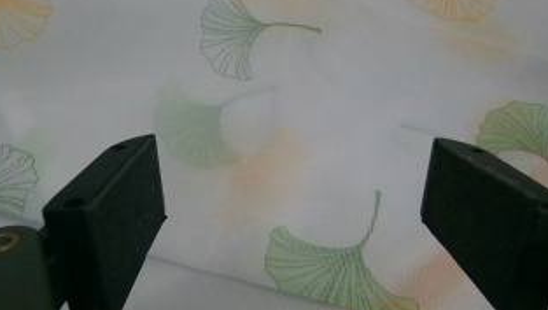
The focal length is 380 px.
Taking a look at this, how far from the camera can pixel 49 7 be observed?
0.226 meters

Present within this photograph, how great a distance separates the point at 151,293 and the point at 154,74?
0.375 feet

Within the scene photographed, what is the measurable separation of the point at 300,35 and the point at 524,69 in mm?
129

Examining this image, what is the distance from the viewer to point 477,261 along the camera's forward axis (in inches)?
3.44

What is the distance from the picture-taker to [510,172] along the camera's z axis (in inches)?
3.36

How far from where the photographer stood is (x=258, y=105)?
0.188 meters

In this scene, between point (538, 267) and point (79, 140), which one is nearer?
point (538, 267)

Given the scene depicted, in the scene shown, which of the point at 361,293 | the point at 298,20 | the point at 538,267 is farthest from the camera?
the point at 298,20

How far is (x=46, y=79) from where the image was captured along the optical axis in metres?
0.190

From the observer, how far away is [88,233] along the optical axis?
0.069 meters

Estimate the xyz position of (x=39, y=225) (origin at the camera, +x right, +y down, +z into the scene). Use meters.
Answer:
(-0.090, 0.027, 0.143)

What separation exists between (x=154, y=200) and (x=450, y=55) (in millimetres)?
194

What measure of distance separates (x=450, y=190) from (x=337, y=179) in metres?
0.071

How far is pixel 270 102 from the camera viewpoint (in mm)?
190

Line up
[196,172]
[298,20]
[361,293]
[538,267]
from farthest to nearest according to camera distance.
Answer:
1. [298,20]
2. [196,172]
3. [361,293]
4. [538,267]

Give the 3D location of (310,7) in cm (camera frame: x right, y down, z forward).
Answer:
(2.3, -9.2, 24.3)

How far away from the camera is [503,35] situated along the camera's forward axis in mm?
235

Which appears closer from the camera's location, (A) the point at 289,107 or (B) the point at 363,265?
(B) the point at 363,265

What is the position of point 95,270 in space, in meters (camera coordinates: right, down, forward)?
(-0.034, 0.022, 0.071)

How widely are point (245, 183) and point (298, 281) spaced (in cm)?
4.7

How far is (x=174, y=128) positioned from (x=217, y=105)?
0.081ft

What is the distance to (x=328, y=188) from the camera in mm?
162

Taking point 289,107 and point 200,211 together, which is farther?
point 289,107
